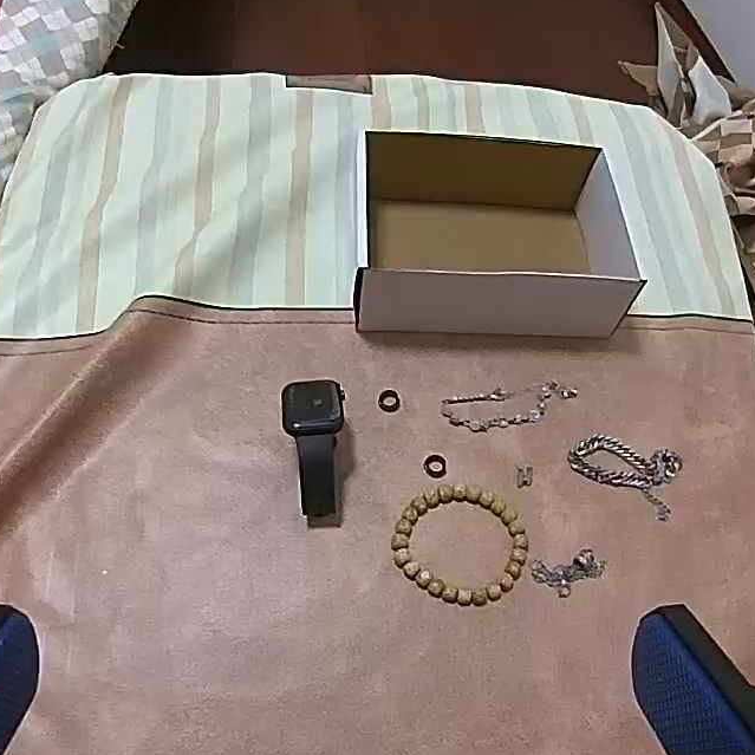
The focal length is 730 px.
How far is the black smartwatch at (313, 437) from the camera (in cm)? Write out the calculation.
Real span: about 8.2 cm
Edge pixels: (313, 381), (313, 525)
Apparent span = 525 - 381 = 144 px
Distance from the camera = focal length * real span / apparent span = 730 * 8.2 / 144 = 41.6 cm
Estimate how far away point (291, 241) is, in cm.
50.8
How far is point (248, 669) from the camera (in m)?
0.38
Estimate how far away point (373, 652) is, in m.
0.39
